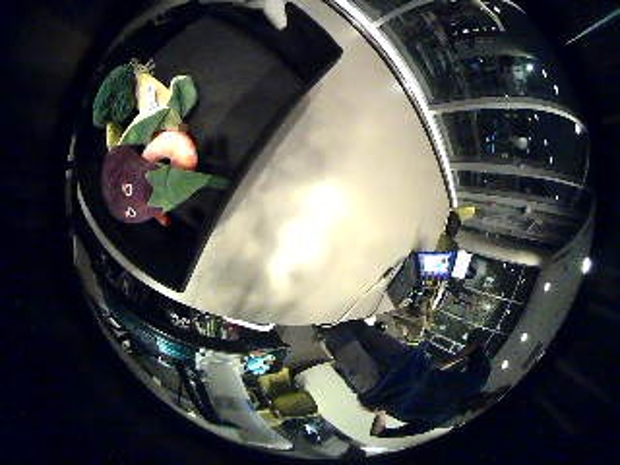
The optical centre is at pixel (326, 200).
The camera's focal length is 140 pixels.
point (243, 297) depth from viewpoint: 25.6 cm
distance from camera to point (233, 243): 24.2 cm
point-to-point distance point (456, 154)–point (326, 185): 324.6 cm
3D distance between point (320, 268) and point (233, 225): 24.5 cm
dist point (380, 225) to point (243, 297): 46.1 cm
